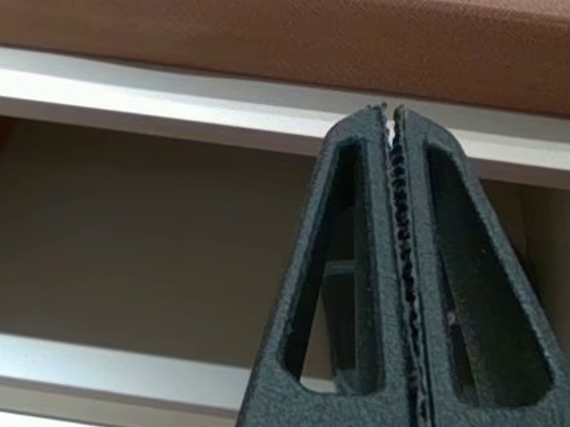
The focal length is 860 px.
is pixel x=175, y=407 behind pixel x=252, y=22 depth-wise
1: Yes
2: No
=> 1: Yes
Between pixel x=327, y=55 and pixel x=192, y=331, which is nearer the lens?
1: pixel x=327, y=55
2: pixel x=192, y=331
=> 1: pixel x=327, y=55
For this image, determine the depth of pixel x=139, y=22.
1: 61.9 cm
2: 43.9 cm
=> 1: 61.9 cm
